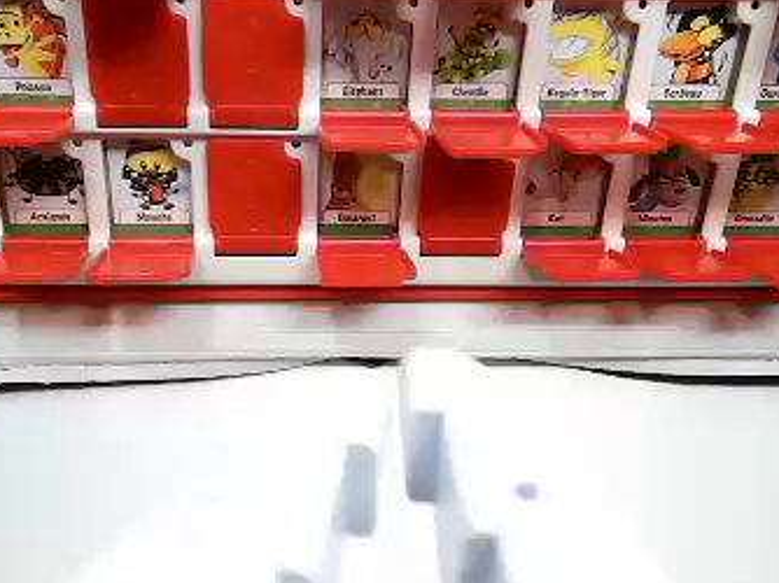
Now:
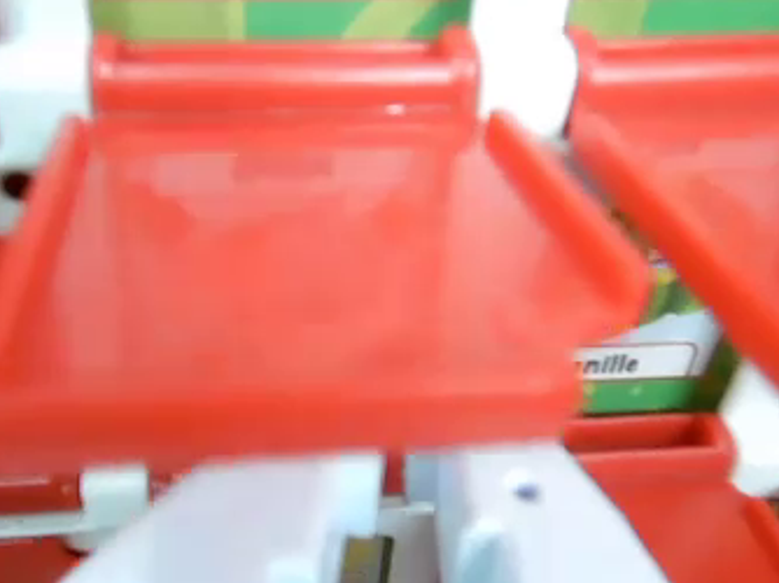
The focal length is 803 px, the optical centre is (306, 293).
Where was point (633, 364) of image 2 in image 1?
[484, 92]
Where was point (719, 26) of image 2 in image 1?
out of view
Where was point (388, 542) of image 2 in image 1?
[401, 168]
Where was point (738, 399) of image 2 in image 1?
[520, 101]
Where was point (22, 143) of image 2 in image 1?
out of view
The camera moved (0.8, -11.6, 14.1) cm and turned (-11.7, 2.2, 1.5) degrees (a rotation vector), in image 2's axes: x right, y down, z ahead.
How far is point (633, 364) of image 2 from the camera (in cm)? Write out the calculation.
Match in image 1: (484, 92)
Lens distortion: small
With the camera's turn undone = (484, 92) rotated by (11.7, -2.2, -1.5) degrees = (456, -97)
Shift in y = -97 - 364 = -461 px
Pixels from centre = -97 - 293 = -390 px
Depth = (focal length * move down - pixels from centre * move ahead) / shift = (803 * (-11.6) - (-390) * 14.1) / (-461) = (-9314.8 - (-5499)) / (-461) = -3815.8 / (-461) = 8.3 cm
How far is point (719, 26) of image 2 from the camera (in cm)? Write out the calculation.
Match in image 1: out of view, so can't triangulate
Estimated depth: about 6.1 cm
